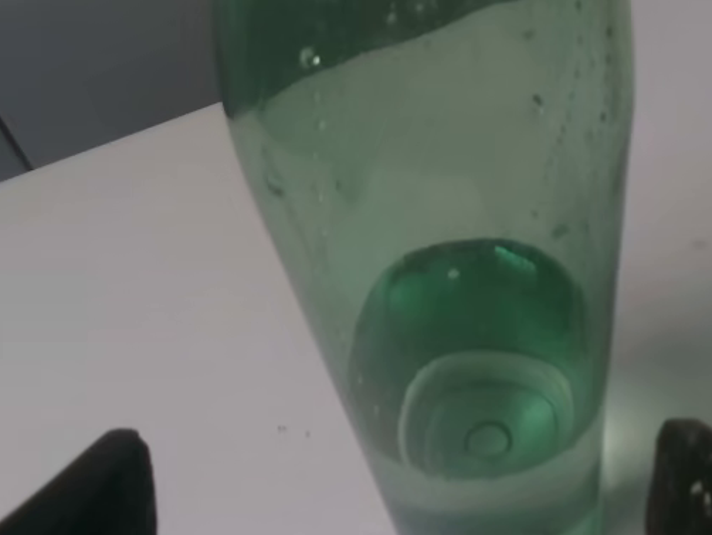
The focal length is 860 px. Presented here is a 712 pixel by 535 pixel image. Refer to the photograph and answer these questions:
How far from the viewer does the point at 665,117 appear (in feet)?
1.164

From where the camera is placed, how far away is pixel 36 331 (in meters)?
0.347

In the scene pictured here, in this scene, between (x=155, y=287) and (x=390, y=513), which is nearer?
(x=390, y=513)

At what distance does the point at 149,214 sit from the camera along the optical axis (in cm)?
38.2

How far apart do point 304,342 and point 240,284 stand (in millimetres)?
43

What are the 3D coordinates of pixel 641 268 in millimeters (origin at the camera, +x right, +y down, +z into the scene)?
(100, 0, 304)

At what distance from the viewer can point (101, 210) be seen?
39.1 cm

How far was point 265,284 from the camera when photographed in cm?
33.9

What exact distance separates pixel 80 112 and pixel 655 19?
34.3 centimetres

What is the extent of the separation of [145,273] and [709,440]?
0.949 ft

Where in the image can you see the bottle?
[444, 263]

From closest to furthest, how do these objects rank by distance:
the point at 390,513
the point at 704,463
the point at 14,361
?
1. the point at 704,463
2. the point at 390,513
3. the point at 14,361

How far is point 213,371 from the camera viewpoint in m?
0.314

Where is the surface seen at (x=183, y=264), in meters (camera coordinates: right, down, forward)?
(-0.071, -0.001, 0.356)

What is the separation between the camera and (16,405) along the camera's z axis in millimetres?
323

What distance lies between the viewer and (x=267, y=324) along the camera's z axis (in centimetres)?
32.4

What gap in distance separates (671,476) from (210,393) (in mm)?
224

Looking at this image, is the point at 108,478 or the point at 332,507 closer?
the point at 108,478
